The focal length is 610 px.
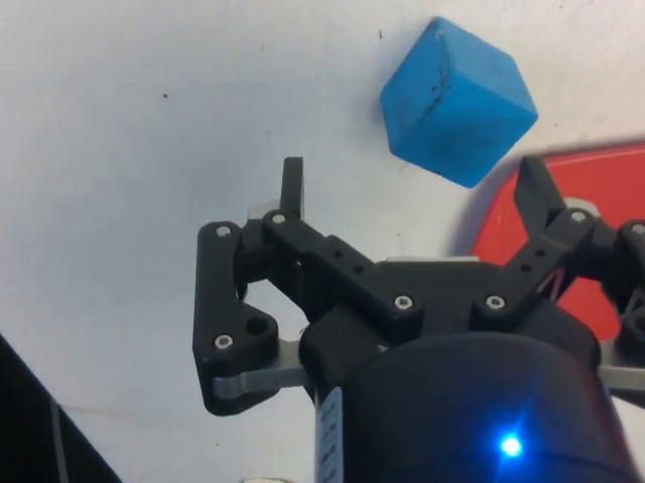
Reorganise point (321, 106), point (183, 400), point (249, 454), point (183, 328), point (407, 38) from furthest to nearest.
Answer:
point (249, 454) → point (183, 400) → point (183, 328) → point (321, 106) → point (407, 38)

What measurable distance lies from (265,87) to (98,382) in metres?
0.33

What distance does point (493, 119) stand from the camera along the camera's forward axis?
27.0 cm

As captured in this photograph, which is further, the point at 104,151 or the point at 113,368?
the point at 113,368

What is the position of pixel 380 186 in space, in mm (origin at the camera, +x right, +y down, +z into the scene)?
(34, -40, 368)

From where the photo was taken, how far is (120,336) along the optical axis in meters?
0.48

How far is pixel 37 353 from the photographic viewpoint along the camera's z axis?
0.49 meters

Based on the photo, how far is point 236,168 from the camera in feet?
1.16

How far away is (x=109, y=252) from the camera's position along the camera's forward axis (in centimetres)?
40.5

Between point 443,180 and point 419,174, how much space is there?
0.02m

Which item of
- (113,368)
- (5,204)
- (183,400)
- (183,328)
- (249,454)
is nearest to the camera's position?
(5,204)

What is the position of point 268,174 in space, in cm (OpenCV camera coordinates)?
(-3.3, -4.6, 35.8)

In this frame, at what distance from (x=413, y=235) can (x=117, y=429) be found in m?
0.36

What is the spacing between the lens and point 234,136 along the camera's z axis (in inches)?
13.29

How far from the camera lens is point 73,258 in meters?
0.41

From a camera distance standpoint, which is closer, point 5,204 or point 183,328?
point 5,204

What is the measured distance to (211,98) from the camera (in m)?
0.32

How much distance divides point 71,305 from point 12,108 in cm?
17.0

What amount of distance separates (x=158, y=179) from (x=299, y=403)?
279 mm

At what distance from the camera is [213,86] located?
0.31 metres

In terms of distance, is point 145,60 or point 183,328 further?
point 183,328

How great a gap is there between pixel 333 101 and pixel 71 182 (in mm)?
161

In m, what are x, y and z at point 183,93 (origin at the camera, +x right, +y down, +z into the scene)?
(-0.072, -0.082, 0.317)
